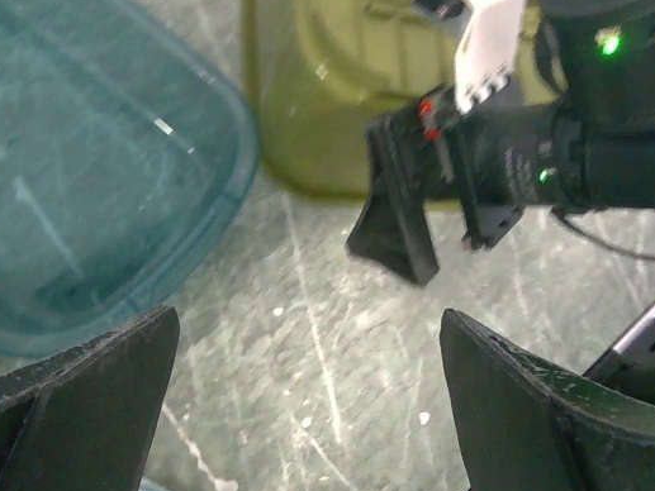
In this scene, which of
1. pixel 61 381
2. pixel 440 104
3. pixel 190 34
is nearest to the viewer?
pixel 61 381

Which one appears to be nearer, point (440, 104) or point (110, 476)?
point (110, 476)

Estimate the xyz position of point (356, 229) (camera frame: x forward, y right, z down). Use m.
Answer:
(0.329, 0.019, -0.010)

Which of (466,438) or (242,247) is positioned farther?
(242,247)

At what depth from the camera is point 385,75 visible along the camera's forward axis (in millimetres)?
331

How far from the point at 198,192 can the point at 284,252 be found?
0.09m

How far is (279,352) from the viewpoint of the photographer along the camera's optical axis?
0.42 metres

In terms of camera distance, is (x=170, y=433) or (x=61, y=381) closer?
(x=61, y=381)

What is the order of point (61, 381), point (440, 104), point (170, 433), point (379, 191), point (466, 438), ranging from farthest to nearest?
point (170, 433) → point (379, 191) → point (440, 104) → point (466, 438) → point (61, 381)

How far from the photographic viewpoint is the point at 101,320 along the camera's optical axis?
0.31 m

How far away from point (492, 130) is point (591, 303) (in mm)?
338

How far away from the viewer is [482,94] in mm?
269

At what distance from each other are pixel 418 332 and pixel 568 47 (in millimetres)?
312

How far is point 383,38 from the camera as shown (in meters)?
0.34

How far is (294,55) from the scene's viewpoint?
1.128ft

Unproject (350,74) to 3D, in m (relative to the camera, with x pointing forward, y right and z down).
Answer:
(0.332, 0.015, -0.114)

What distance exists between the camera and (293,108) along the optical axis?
37.3 cm

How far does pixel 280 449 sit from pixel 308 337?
0.09 metres

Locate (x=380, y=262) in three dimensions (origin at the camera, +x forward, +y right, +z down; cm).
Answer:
(32.5, 3.5, 1.1)

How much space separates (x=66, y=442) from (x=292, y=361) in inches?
13.25

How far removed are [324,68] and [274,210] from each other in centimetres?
15.5

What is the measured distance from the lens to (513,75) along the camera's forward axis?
0.29 meters

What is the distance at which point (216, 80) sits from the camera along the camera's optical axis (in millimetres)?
381
